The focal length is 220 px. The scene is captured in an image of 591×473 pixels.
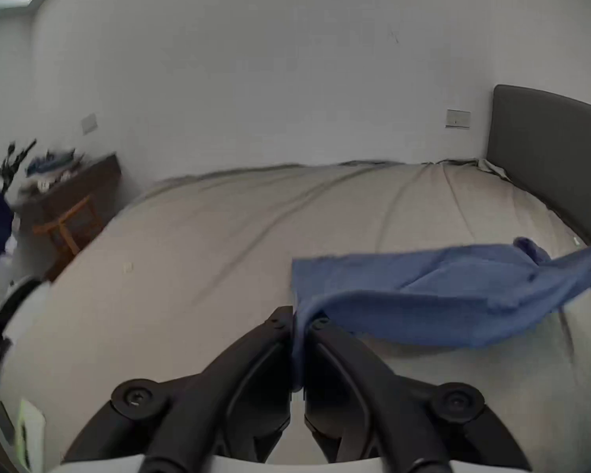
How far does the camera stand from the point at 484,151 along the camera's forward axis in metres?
0.985

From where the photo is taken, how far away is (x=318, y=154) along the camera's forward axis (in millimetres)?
1070

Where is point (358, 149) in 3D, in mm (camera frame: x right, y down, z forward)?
(322, -437, 1046)

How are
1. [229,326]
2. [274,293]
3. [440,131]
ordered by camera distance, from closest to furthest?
[229,326] < [274,293] < [440,131]

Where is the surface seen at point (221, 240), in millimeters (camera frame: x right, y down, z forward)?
(-210, 14, 622)

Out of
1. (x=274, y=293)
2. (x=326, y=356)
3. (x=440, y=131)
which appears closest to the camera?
(x=326, y=356)

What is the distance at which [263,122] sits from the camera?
0.976m

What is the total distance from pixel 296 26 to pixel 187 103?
0.646 meters

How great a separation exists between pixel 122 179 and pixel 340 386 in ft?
5.328

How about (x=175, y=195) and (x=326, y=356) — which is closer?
(x=326, y=356)

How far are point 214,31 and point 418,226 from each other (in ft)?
3.856

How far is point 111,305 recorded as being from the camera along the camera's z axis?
0.429 m

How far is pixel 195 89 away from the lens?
0.865m

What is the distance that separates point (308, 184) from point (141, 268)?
67.4 centimetres

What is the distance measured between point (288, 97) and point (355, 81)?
329mm

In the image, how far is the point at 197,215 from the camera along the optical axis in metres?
0.753

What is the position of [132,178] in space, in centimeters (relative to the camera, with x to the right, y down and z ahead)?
(-103.2, -34.0, 114.5)

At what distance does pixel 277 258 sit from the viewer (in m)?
0.548

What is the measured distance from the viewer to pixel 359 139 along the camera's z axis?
1.017 meters

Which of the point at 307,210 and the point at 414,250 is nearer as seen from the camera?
the point at 414,250

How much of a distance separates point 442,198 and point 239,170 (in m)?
0.958

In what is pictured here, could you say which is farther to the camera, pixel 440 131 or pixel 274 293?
pixel 440 131

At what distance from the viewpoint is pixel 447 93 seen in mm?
821
